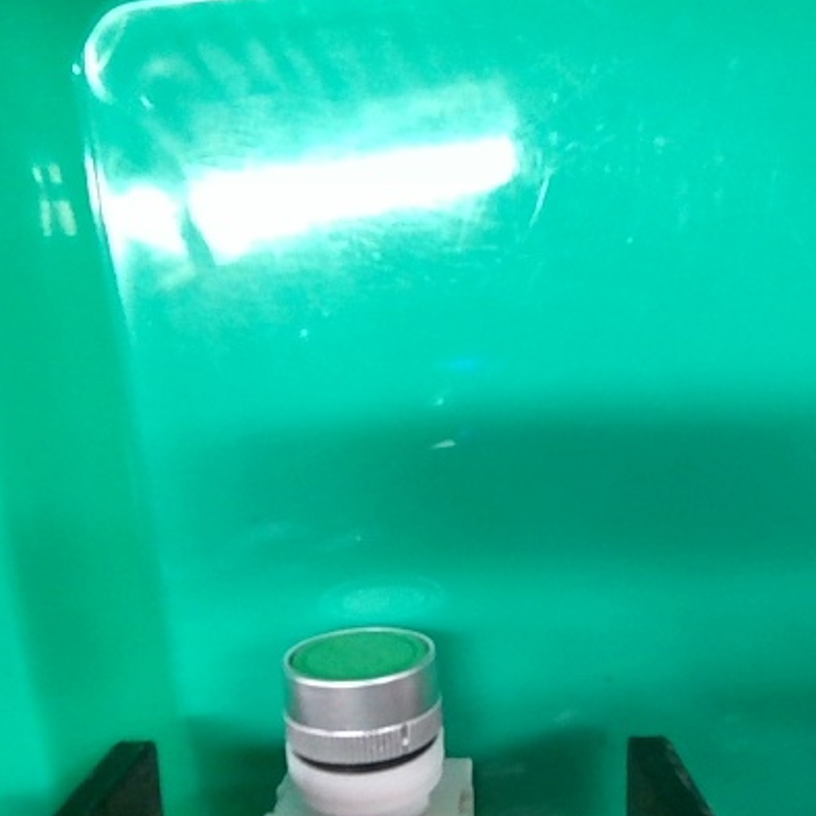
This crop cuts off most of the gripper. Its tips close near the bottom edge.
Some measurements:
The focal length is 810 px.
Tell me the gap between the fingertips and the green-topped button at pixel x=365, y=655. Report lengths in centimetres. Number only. 4.2
